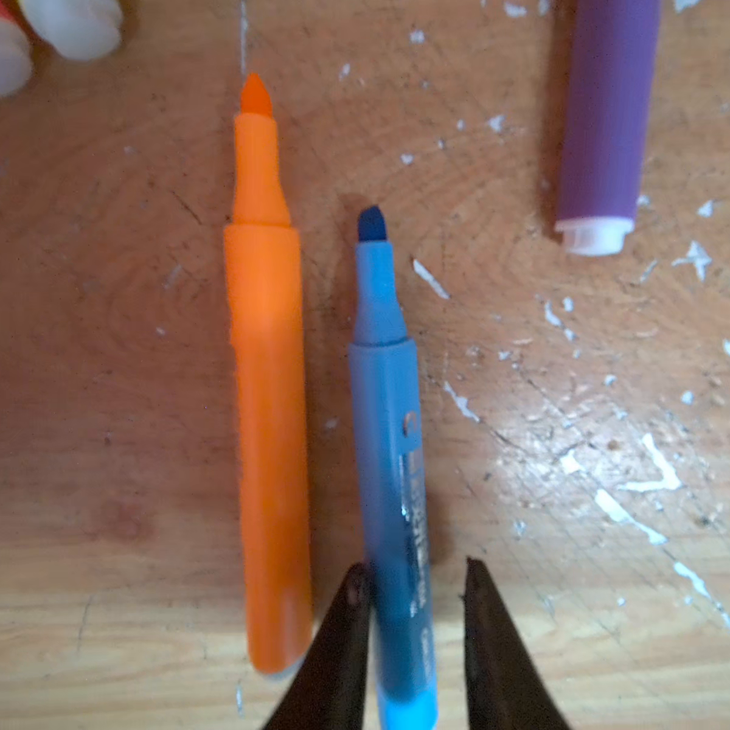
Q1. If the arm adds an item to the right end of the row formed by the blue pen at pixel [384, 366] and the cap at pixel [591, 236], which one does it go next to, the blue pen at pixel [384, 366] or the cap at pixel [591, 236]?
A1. the cap

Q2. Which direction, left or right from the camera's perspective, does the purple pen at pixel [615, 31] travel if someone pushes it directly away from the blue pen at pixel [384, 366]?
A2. right

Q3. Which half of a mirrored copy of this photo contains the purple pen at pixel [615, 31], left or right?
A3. left

